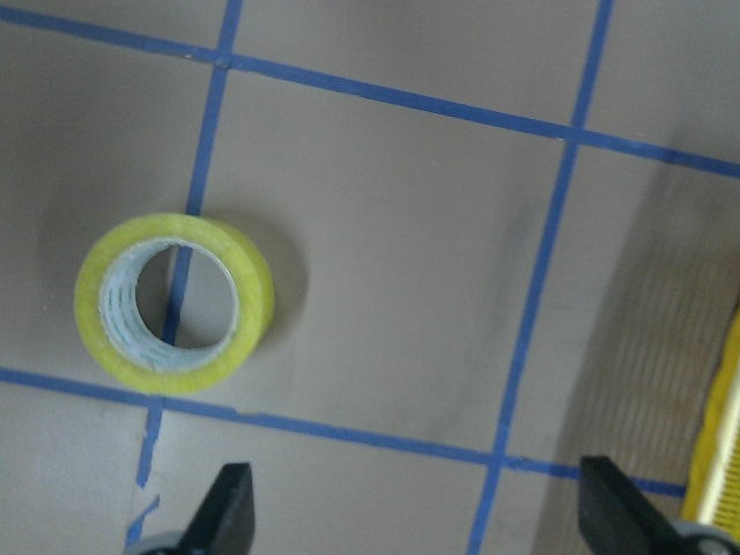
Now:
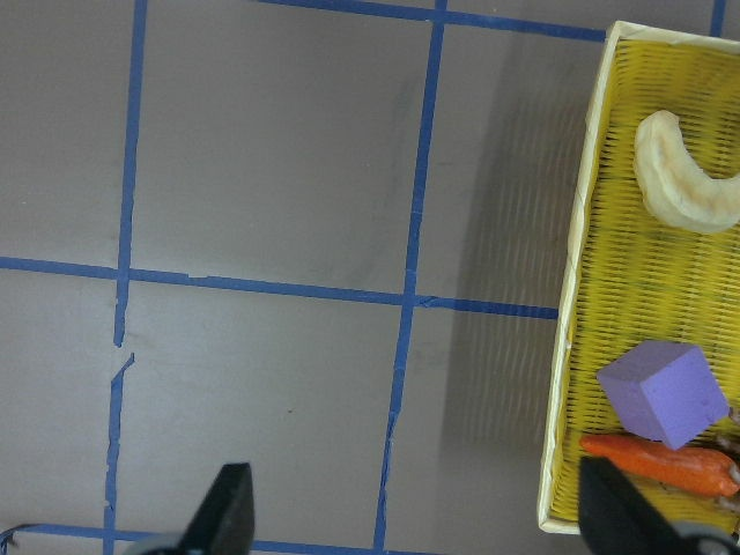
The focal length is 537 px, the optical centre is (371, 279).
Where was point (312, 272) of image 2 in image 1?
[386, 419]
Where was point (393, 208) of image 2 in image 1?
[491, 353]
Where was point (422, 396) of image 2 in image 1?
out of view
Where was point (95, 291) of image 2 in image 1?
[120, 420]
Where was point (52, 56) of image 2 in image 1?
[97, 133]
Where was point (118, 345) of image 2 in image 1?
[141, 485]
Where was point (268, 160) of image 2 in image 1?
[349, 283]
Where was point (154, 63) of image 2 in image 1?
[222, 154]
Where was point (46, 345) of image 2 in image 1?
[54, 477]
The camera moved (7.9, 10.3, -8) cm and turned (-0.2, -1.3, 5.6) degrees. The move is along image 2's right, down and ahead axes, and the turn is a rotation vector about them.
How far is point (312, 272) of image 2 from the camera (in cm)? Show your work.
Same point in image 1: (386, 419)
Lens distortion: small
Without the rotation = (386, 419) rotated by (0.2, 1.3, -5.6) degrees = (412, 414)
Shift in y = 414 - 272 = 142 px
Pixels from centre = 414 - 279 = 135 px
Depth = (focal length * move down - pixels from centre * move ahead) / shift = (537 * 10.3 - 135 * (-8)) / 142 = (5531.1 - (-1080)) / 142 = 6611.1 / 142 = 46.6 cm
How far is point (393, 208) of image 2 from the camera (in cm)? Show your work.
Same point in image 1: (491, 353)
Lens distortion: small
Without the rotation = (491, 353) rotated by (0.2, 1.3, -5.6) degrees = (510, 339)
Shift in y = 339 - 208 = 131 px
Pixels from centre = 339 - 279 = 60 px
Depth = (focal length * move down - pixels from centre * move ahead) / shift = (537 * 10.3 - 60 * (-8)) / 131 = (5531.1 - (-480)) / 131 = 6011.1 / 131 = 45.9 cm
